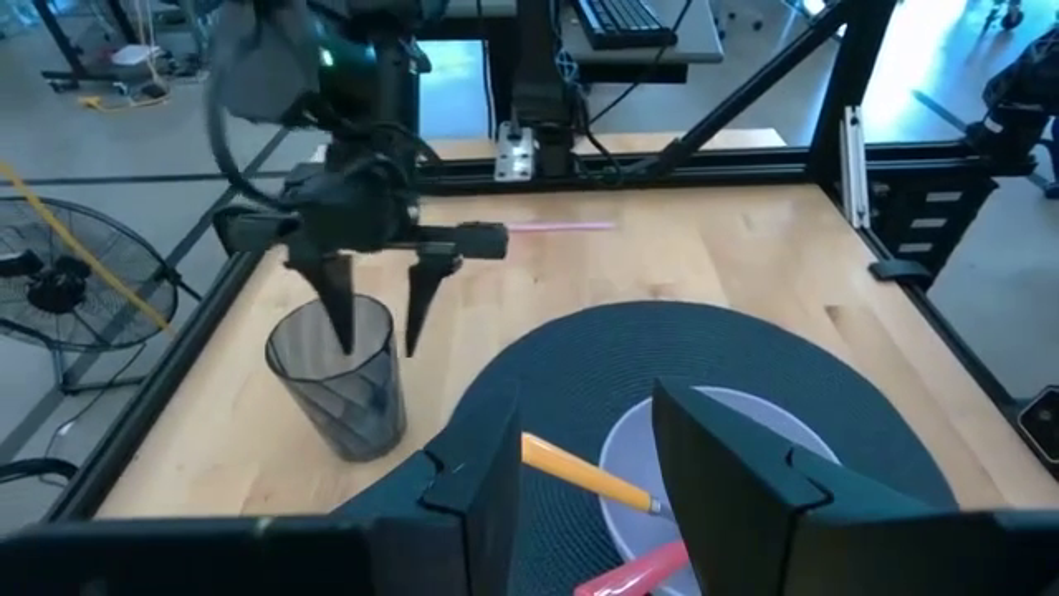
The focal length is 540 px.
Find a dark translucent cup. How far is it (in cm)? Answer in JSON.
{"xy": [343, 386], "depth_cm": 36.2}
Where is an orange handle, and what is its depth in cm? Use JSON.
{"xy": [560, 464], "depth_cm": 27.9}
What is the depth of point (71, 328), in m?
1.543
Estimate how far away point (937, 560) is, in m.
0.040
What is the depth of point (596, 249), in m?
0.633
